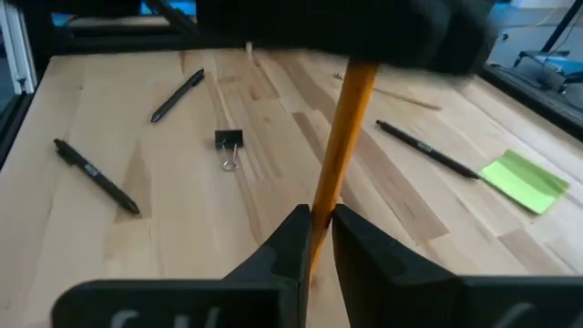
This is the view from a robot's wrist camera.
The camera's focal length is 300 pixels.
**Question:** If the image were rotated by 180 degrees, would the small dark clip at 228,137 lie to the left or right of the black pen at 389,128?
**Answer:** right

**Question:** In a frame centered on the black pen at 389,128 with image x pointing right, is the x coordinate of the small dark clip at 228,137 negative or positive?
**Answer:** negative

